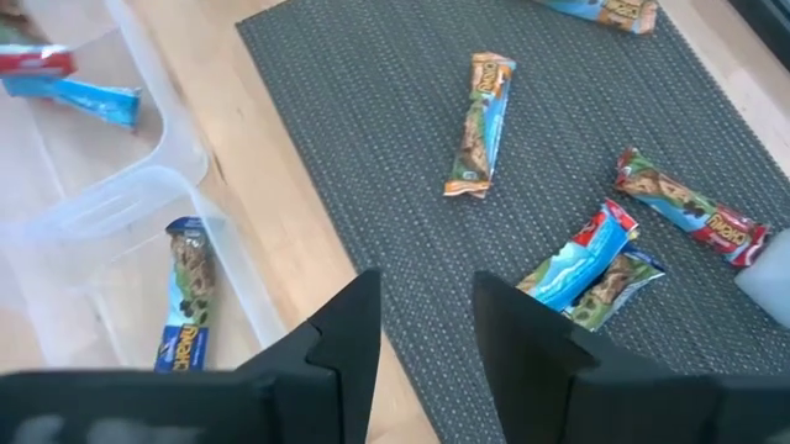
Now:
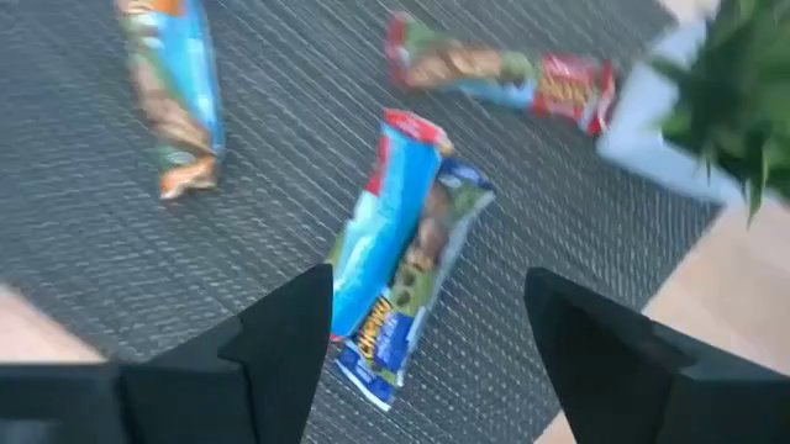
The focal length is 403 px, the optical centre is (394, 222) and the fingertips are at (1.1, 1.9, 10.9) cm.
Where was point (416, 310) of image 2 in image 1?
[589, 326]
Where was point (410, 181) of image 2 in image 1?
[607, 246]
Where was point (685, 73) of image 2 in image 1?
out of view
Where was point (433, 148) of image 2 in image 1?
[626, 232]
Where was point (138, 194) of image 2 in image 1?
[424, 186]
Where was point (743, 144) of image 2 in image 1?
out of view
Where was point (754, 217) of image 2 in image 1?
out of view
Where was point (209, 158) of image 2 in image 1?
[486, 182]
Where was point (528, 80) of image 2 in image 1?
[705, 214]
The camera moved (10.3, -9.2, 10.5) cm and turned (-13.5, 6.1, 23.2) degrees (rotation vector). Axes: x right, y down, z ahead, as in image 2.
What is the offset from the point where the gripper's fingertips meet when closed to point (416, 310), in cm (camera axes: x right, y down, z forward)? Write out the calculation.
Same point in image 1: (589, 326)
Lens distortion: small
Without the rotation = (589, 326) rotated by (13.5, -6.1, -23.2) degrees = (543, 157)
Shift in y = 157 - 310 = -153 px
Pixels from centre = 157 - 222 = -65 px
Depth = (focal length × move down - pixels from centre × move ahead) / shift = (403 × (-9.2) - (-65) × 10.5) / (-153) = (-3707.6 - (-682.5)) / (-153) = -3025.1 / (-153) = 19.8 cm
Right of the camera = (x - centre x) × depth / focal length = (416 - 394) × 19.8 / 403 = 1.1 cm
Down from the camera = (y - centre y) × depth / focal length = (310 - 222) × 19.8 / 403 = 4.3 cm
Offset = (right, down, depth) - fingertips = (1.1, 4.3, 19.8) - (1.1, 1.9, 10.9) = (0.0, 2.4, 8.9) cm
Is that point where the fingertips would close? no
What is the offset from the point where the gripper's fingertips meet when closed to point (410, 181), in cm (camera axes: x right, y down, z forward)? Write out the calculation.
Same point in image 1: (607, 246)
Lens distortion: small
Without the rotation = (607, 246) rotated by (13.5, -6.1, -23.2) degrees = (536, 77)
Shift in x = 536 - 410 = 126 px
Pixels from centre = 536 - 394 = 142 px
Depth = (focal length × move right - pixels from centre × move ahead) / shift = (403 × 10.3 - 142 × 10.5) / 126 = (4150.9 - 1491) / 126 = 2659.9 / 126 = 21.1 cm
Right of the camera = (x - centre x) × depth / focal length = (410 - 394) × 21.1 / 403 = 0.8 cm
Down from the camera = (y - centre y) × depth / focal length = (181 - 222) × 21.1 / 403 = -2.1 cm
Offset = (right, down, depth) - fingertips = (0.8, -2.1, 21.1) - (1.1, 1.9, 10.9) = (-0.3, -4.0, 10.2) cm
Is that point where the fingertips would close? no
